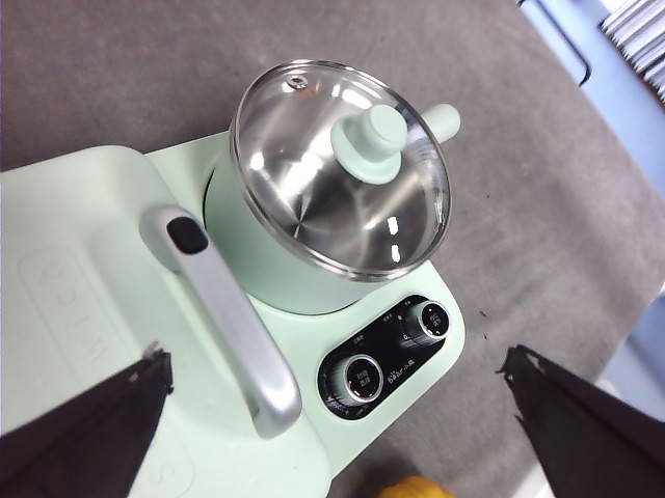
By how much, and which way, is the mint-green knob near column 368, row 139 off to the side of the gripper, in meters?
0.015 meters to the right.
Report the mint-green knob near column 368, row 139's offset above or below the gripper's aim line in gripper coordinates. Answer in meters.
0.036 meters up.
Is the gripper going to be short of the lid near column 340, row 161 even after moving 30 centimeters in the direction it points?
No.
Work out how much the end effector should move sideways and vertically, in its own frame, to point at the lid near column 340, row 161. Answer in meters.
0.001 meters to the left, 0.022 meters up.
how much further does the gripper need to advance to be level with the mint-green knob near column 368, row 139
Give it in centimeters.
17.0 centimeters.
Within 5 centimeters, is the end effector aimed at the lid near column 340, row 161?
Yes.
